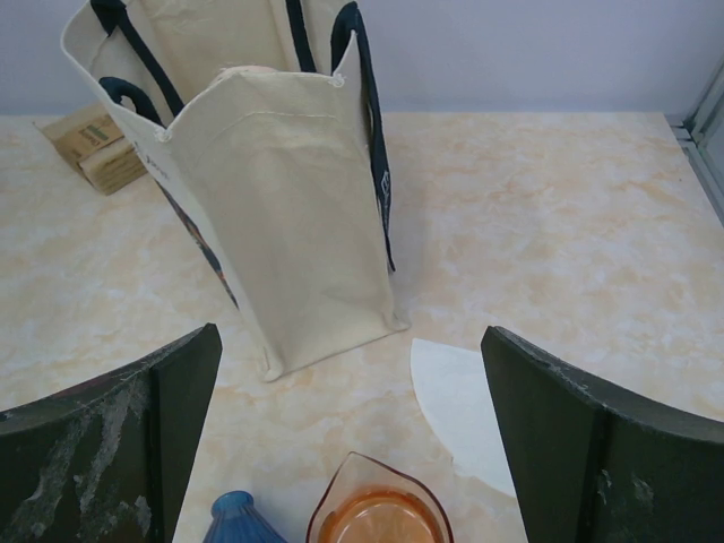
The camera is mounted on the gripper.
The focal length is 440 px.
Say the depth of the spot at 318,311. I need it in cm. Just the number. Answer: 40.2
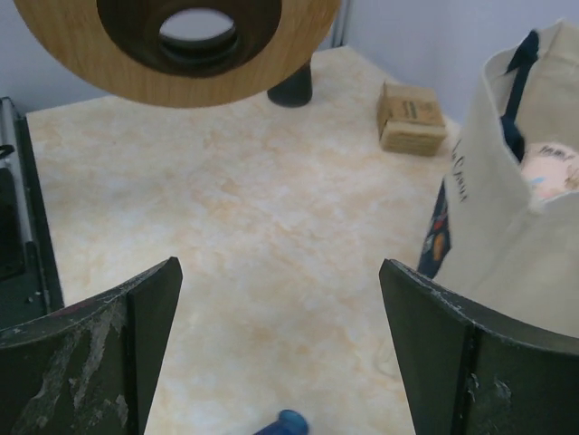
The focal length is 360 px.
Say the depth of the spot at 169,280. I need it in cm. Just the number. Answer: 13.4
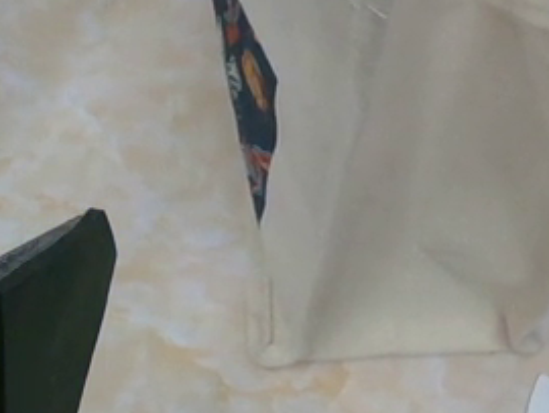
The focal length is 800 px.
Say the depth of the spot at 1,102. I need it in cm. Just the number. Answer: 46.1
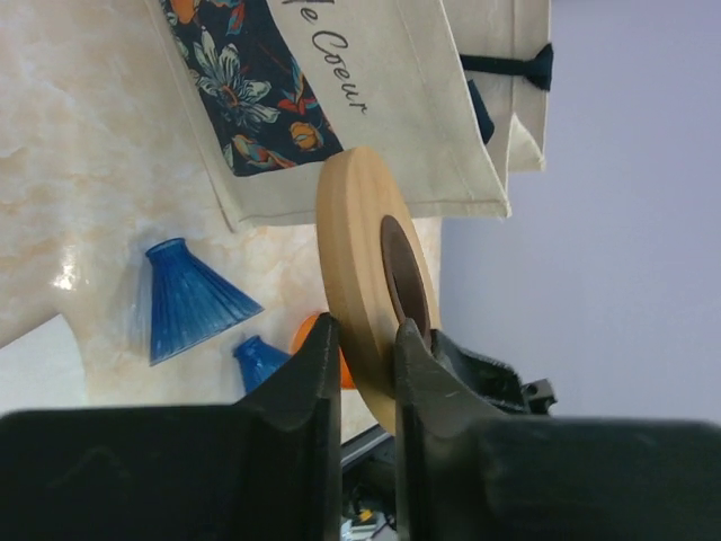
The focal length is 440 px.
Say the depth of the spot at 320,132. I need it in cm. Just the number. Answer: 30.0
